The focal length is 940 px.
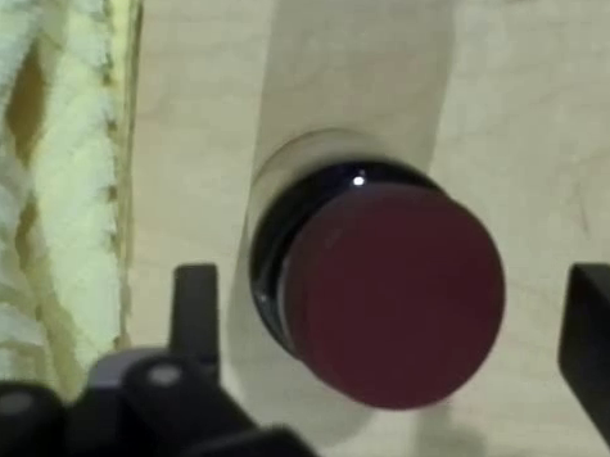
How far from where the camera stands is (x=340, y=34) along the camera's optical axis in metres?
0.248

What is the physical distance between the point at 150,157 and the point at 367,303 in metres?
0.106

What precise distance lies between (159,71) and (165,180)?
0.096ft

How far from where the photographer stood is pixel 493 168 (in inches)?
10.18

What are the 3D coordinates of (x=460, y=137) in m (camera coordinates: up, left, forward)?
(0.024, -0.041, 0.256)

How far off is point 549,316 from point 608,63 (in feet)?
0.230

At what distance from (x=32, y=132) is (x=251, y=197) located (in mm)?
63

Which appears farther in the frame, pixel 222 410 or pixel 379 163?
pixel 379 163

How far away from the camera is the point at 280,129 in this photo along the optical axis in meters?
0.252

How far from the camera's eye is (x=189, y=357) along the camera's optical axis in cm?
12.7

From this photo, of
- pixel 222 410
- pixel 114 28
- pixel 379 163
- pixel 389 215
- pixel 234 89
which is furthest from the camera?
pixel 234 89

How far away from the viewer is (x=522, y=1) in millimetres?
250

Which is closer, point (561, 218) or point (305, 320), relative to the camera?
point (305, 320)

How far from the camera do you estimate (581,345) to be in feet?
0.534

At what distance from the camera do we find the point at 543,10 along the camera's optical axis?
251mm

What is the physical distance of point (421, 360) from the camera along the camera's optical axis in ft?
0.550

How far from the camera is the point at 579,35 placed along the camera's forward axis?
0.829ft

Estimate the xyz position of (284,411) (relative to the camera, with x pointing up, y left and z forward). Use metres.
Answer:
(-0.052, 0.006, 0.269)

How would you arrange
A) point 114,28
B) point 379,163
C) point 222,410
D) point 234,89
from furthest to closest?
point 234,89 → point 114,28 → point 379,163 → point 222,410

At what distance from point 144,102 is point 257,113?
0.030 meters

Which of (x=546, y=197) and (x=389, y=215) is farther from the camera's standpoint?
(x=546, y=197)

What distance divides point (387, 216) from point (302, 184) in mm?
31

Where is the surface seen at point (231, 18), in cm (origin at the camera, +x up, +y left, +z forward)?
(5.5, 1.9, 24.5)
